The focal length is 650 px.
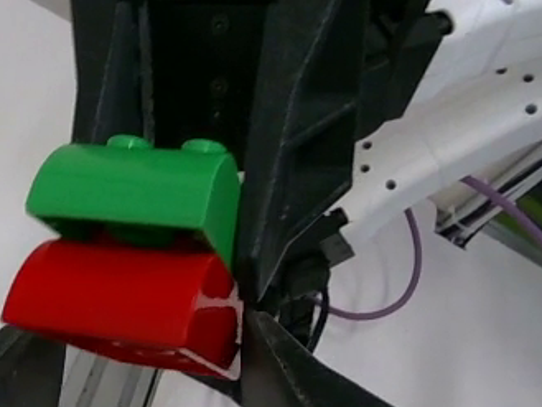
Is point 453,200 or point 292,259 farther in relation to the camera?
point 453,200

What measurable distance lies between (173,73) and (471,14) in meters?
0.197

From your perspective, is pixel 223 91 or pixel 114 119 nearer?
pixel 114 119

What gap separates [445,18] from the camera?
334 millimetres

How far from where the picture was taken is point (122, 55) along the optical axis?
154mm

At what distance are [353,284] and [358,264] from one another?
0.107 feet

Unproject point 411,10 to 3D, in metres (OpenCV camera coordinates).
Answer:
(0.062, -0.086, 0.310)

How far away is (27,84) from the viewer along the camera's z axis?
0.619 m

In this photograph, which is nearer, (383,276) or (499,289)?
(383,276)

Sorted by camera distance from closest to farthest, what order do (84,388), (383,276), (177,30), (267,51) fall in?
(267,51)
(177,30)
(84,388)
(383,276)

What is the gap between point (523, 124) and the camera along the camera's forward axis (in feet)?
1.506

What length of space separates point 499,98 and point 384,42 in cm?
18.4

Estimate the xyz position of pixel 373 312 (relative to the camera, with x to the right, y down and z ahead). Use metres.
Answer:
(0.102, 0.112, 0.676)

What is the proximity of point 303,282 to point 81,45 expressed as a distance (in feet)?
1.168

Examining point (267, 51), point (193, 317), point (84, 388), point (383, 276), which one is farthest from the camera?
point (383, 276)

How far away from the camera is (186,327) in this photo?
0.101m

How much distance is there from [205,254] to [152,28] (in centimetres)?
10.0

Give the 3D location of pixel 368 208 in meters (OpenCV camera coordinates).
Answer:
(0.067, 0.004, 0.471)

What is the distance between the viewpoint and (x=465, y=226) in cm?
82.2

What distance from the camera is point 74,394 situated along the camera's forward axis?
45.2 centimetres

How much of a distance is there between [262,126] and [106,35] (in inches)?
1.77

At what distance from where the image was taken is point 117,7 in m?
0.156

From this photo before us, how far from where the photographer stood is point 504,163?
73.8 cm
